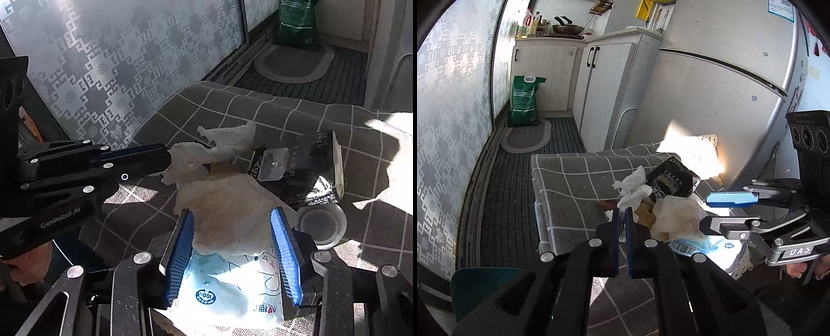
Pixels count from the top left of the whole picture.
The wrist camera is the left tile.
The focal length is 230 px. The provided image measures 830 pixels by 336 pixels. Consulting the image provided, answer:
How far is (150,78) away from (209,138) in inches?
21.78

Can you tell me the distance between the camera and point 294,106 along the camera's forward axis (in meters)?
0.242

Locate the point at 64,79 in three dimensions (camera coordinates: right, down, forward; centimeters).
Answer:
(-33.2, -19.2, 42.9)

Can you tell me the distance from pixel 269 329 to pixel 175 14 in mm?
774

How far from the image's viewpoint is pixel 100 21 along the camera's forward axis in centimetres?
43.5

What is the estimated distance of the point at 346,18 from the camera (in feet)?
3.013

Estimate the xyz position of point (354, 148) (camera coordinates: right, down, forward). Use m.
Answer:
(0.134, -0.017, 0.179)

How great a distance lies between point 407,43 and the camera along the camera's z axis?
0.280 metres

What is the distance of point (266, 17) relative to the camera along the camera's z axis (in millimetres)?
1174

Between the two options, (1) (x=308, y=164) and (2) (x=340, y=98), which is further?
(2) (x=340, y=98)

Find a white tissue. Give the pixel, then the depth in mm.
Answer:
[217, 144], 183 mm

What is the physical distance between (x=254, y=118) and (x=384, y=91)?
424 mm

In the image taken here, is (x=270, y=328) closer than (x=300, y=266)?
No

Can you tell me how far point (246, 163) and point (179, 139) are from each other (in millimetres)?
76

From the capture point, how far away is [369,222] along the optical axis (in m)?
0.145

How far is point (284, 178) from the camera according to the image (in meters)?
0.157

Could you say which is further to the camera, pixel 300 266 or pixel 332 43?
pixel 332 43

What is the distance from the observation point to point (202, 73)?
84.9cm
